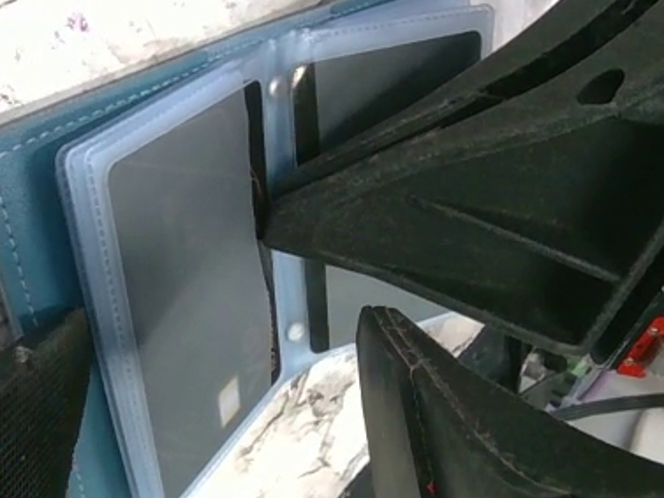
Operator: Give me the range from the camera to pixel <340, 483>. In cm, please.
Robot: Looks like 28.1 centimetres.
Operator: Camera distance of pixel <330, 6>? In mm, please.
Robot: Looks like 190 millimetres.
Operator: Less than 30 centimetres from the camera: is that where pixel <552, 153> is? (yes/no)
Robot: yes
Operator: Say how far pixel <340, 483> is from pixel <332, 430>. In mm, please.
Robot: That's roughly 29 millimetres.
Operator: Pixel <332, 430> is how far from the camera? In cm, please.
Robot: Maybe 26.4 centimetres.
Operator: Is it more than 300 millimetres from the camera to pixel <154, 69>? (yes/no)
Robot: no
